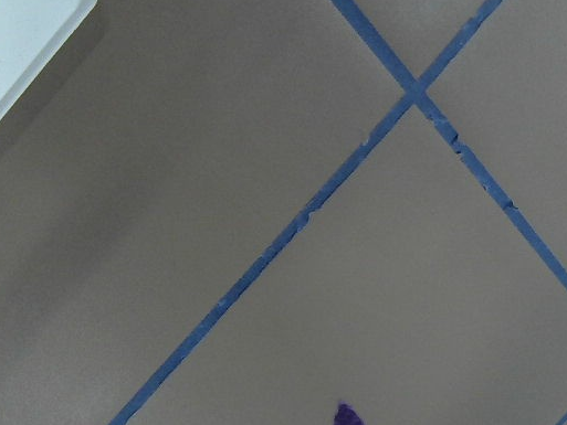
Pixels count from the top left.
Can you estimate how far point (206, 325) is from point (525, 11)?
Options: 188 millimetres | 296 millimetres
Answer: 296 millimetres
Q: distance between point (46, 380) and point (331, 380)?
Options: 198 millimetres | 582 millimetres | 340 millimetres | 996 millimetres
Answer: 198 millimetres
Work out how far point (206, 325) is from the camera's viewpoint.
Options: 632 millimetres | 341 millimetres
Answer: 341 millimetres
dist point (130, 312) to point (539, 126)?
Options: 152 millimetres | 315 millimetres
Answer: 315 millimetres
